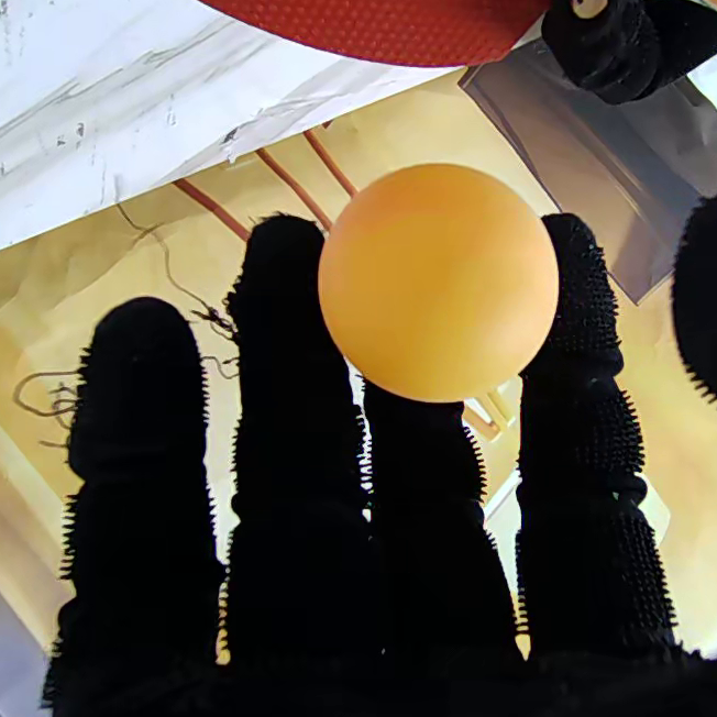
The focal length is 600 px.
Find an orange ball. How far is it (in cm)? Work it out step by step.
Location: (440, 276)
Endpoints: (353, 197), (522, 367)
Span in the image = √((522 − 353)² + (367 − 197)²) = 240 px
True span ≈ 3.6 cm
Depth = focal length × true span / span in the image = 600 × 3.6 / 240 = 9.0 cm
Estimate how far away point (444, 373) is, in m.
0.09
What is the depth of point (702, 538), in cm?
66.5
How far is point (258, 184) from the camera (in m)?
0.60
